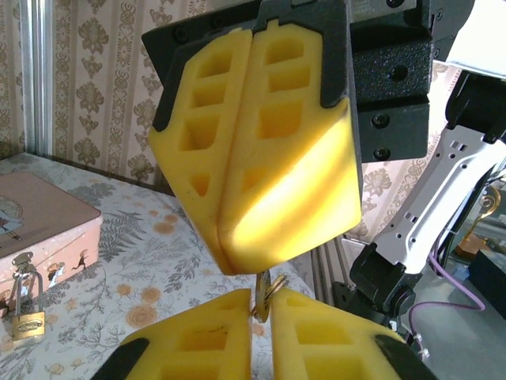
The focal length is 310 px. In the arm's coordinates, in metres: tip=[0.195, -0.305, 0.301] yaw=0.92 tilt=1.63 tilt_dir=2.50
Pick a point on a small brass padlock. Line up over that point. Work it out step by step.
Small brass padlock: pixel (27, 324)
Going straight down, the gripper lands at: (261, 303)
Offset right in the image ~ -0.207 m
Offset up in the image ~ 0.183 m (measured parallel to the ground, though from here the point appears below the landing spot)
Image right, in the arm's axes = (cos(yaw), sin(yaw)) = (cos(0.92), sin(0.92)) = (0.606, 0.796)
Image up, in the arm's axes = (-sin(yaw), cos(yaw)) = (-0.796, 0.606)
Move = offset right * image right + offset up * image up = -0.207 * (0.606, 0.796) + 0.183 * (-0.796, 0.606) = (-0.271, -0.054) m
Goal = tip + move = (0.195, -0.305) + (-0.271, -0.054) = (-0.076, -0.359) m
Distance to move = sqrt((-0.271)**2 + (-0.054)**2) = 0.276 m
Already lined up (within 0.02 m)? 0.276 >= 0.02, so no
